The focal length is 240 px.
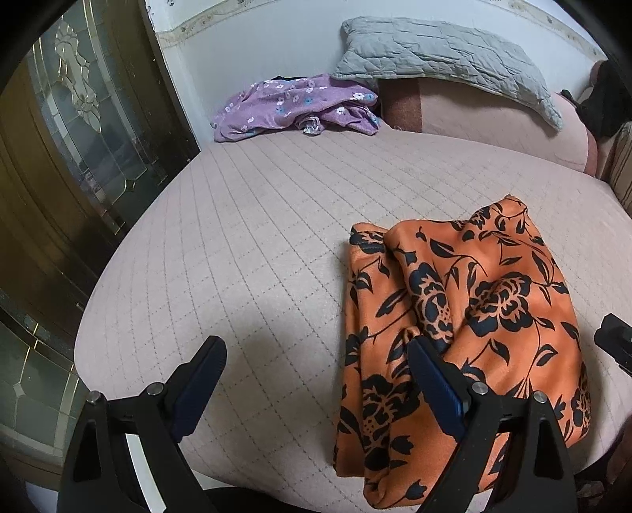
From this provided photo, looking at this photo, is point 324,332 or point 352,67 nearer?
point 324,332

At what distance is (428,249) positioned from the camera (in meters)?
0.186

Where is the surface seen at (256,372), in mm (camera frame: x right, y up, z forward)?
(-52, -91, 198)

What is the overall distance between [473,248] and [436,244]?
36 mm

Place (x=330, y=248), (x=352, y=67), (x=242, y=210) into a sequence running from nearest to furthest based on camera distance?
(x=330, y=248), (x=242, y=210), (x=352, y=67)

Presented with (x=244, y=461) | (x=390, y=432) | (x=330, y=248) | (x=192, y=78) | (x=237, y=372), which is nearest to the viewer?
(x=390, y=432)

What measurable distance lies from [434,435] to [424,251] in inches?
5.37

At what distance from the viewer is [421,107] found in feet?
1.551

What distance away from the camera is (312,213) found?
12.72 inches

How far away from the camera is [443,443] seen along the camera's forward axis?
0.084 meters

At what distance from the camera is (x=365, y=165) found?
1.292 ft

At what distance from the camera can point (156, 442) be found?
4.2 cm

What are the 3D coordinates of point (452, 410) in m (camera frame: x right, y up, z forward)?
(0.046, -0.047, 0.061)

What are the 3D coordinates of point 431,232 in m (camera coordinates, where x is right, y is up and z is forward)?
(0.107, 0.035, 0.203)

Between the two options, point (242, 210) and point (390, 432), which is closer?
point (390, 432)

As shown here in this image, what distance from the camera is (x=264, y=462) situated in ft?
0.479

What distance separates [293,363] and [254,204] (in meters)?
0.255

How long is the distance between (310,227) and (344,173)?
0.143m

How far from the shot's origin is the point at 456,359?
122 millimetres

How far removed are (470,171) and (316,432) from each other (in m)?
0.472

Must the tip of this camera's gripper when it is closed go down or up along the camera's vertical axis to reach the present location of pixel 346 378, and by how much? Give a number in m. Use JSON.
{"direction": "down", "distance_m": 0.044}

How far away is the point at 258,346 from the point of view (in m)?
0.214

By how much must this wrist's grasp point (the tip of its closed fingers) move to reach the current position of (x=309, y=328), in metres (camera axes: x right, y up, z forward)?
(-0.005, -0.019, 0.088)

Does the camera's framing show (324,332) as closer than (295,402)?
No

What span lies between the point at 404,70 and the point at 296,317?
1.853 feet

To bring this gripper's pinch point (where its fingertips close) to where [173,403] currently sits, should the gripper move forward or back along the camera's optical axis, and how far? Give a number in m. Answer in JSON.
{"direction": "back", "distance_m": 0.071}

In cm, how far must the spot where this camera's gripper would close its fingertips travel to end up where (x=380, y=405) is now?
6.6
